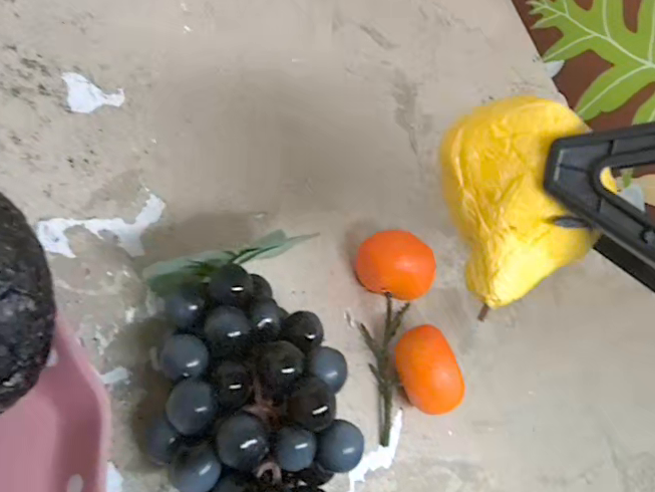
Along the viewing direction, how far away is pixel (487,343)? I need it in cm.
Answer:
Approximately 43.8cm.
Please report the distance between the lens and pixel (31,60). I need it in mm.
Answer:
Somewhere near 302mm.
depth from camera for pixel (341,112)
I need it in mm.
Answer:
It's about 438mm away.
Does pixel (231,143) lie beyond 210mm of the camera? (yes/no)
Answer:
yes
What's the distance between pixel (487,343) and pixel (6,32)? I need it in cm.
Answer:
It's about 32.0cm.
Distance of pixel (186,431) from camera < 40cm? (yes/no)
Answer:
yes
